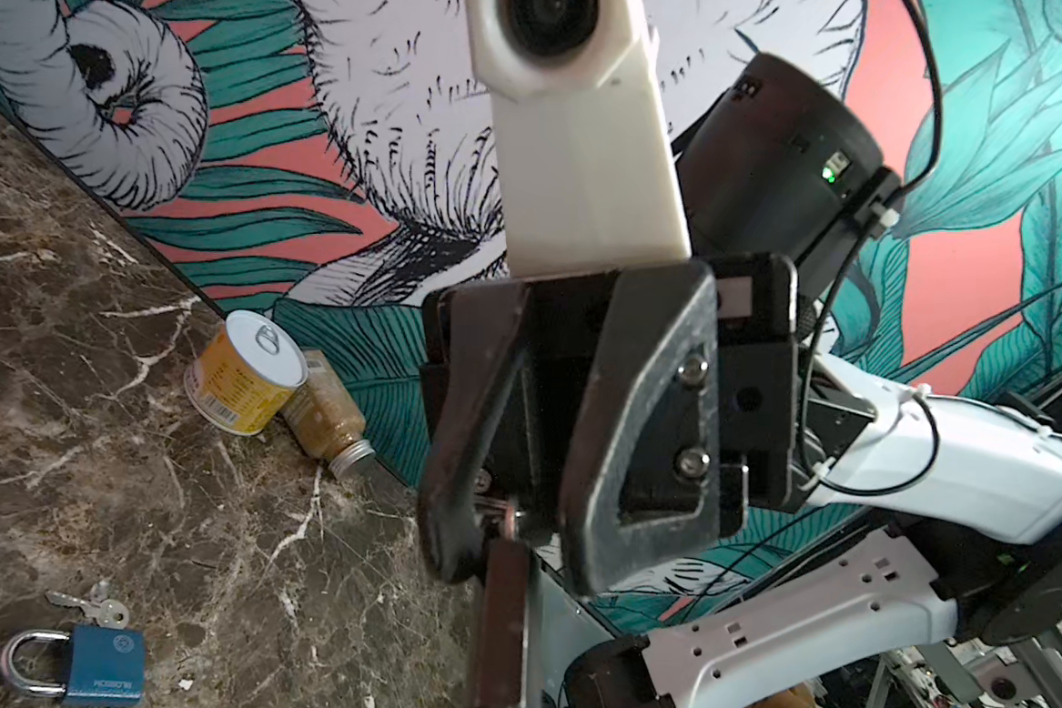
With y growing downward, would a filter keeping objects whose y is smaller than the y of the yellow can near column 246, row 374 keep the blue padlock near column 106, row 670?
No.

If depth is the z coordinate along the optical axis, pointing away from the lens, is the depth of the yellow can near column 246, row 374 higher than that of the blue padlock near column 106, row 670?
Yes.

